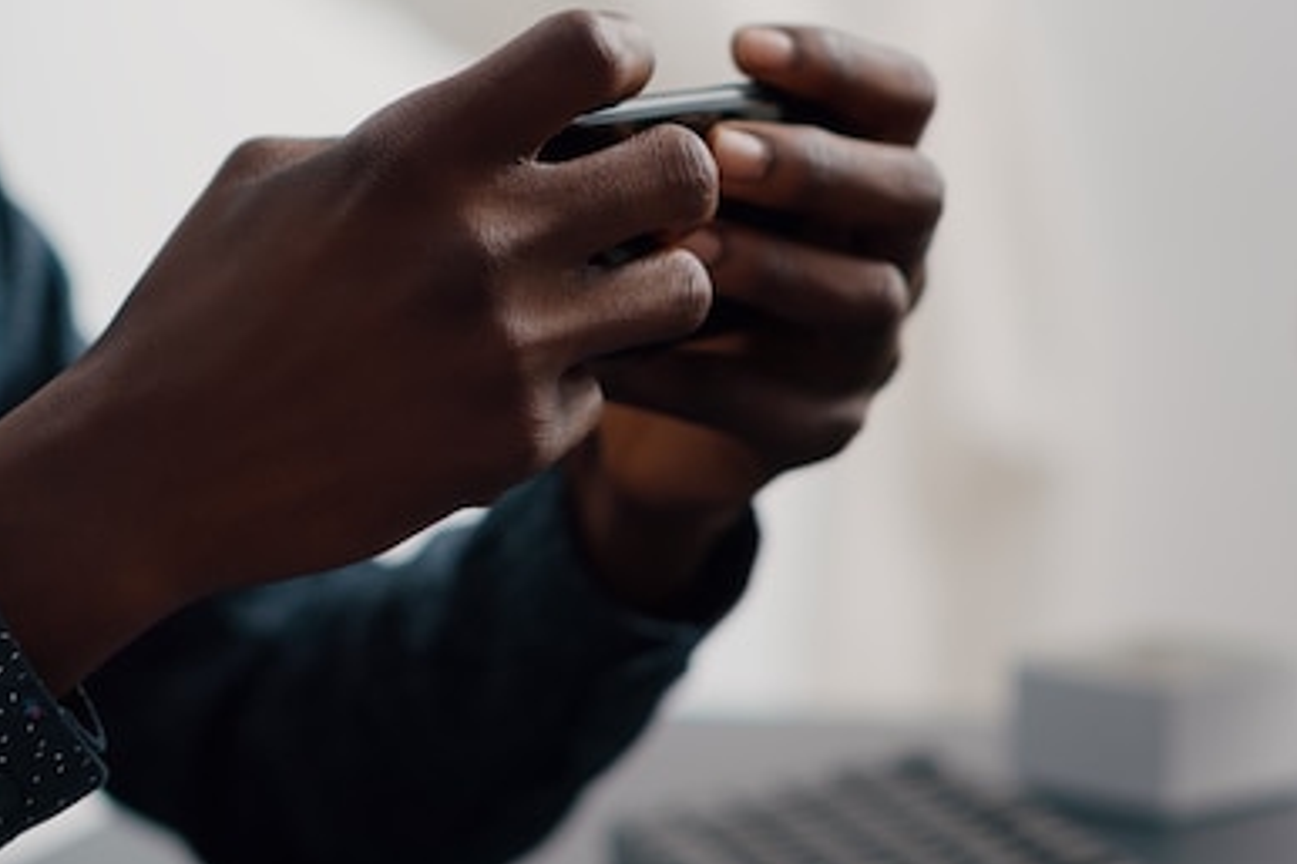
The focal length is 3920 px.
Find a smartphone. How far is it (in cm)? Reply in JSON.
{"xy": [663, 112], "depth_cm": 78.2}
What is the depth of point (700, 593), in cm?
94.0
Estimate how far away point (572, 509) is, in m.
0.947
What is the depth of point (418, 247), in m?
0.718
